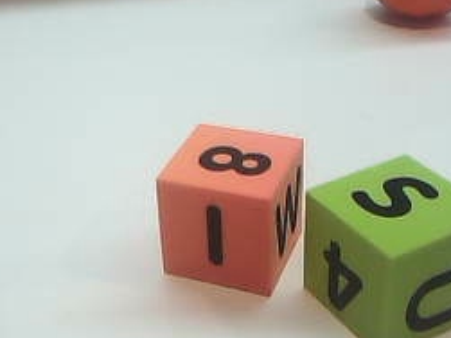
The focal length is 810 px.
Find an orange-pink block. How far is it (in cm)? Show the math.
Position in the image: (229, 191)
Edges: (218, 283), (240, 130)
Size in the image = √((240 - 218)² + (283 - 130)²) = 155 px
True size ≈ 6.9 cm
Distance = focal length × true size / size in the image = 810 × 6.9 / 155 = 36.1 cm
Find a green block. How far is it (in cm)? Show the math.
Position in the image: (399, 241)
Edges: (365, 169), (438, 333)
Size in the image = √((438 - 365)² + (333 - 169)²) = 180 px
True size ≈ 6.8 cm
Distance = focal length × true size / size in the image = 810 × 6.8 / 180 = 30.6 cm
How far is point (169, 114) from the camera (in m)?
0.50
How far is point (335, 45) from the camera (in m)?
0.56
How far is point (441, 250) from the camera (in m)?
0.29
